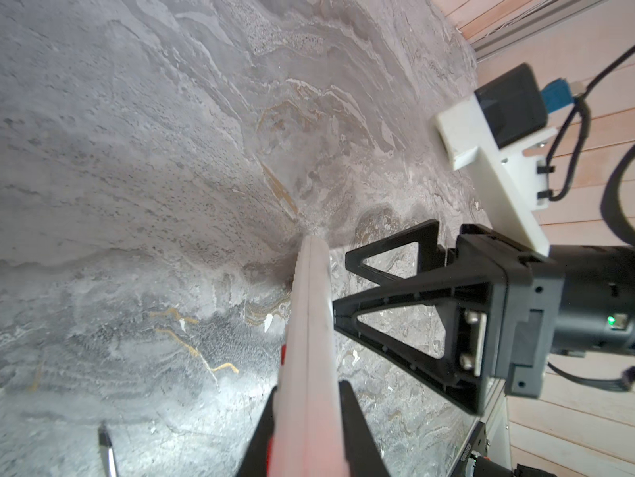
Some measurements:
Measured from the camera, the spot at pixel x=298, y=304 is 110 mm away.
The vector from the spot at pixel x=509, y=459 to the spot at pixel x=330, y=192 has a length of 896 mm.
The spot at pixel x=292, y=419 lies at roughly 62 mm from the camera.
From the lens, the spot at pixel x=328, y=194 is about 255 mm away.
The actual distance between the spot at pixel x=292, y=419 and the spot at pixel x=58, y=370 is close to 130 mm.
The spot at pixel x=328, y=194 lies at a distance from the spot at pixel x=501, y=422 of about 756 mm.
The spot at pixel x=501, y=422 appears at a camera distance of 660 mm.
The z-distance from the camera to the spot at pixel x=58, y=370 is 119 mm.
